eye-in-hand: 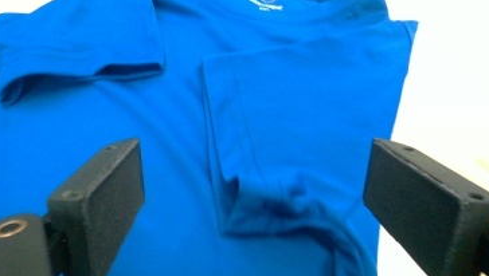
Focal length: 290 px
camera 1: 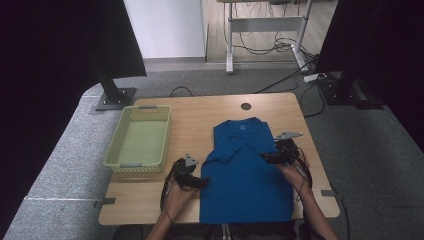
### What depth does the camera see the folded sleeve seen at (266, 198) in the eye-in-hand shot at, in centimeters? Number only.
14.1

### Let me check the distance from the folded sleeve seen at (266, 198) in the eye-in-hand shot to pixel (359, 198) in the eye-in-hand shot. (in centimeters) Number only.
4.8

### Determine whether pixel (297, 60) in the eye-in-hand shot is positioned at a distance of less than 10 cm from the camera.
nope

